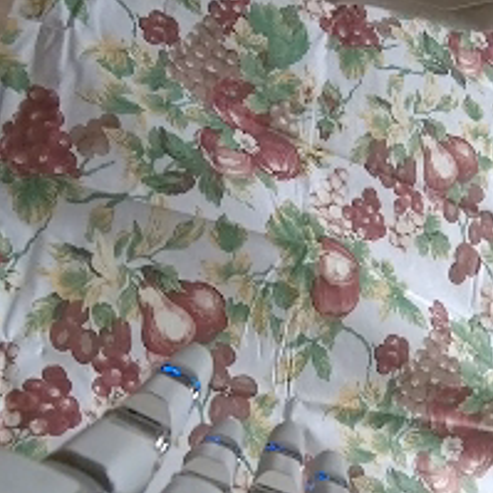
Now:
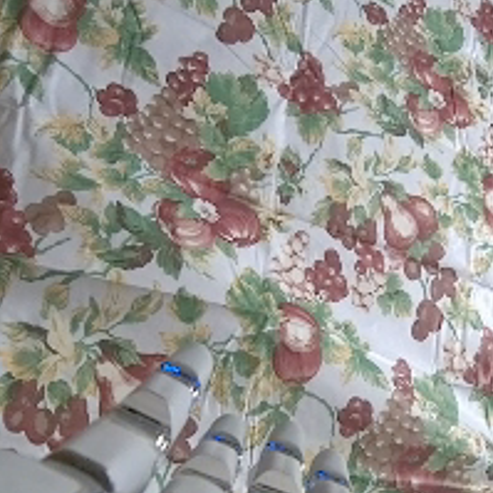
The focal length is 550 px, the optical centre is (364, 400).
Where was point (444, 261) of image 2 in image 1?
[483, 204]
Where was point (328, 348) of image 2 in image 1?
[366, 283]
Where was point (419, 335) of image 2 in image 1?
[457, 278]
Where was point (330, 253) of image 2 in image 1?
[369, 192]
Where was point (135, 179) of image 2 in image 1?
[177, 106]
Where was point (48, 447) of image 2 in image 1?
[93, 367]
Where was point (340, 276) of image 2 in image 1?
[378, 214]
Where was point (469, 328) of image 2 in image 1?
out of view
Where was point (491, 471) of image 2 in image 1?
out of view
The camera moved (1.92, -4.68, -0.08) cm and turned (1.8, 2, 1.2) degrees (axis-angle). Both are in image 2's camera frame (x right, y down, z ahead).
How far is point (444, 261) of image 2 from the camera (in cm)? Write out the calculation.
Match in image 1: (483, 204)
Lens distortion: small, but non-square pixels can throw off triangulation
Depth ≈ 76.1 cm
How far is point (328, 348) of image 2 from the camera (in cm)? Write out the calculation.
Match in image 1: (366, 283)
Lens distortion: small, but non-square pixels can throw off triangulation
Depth ≈ 62.6 cm
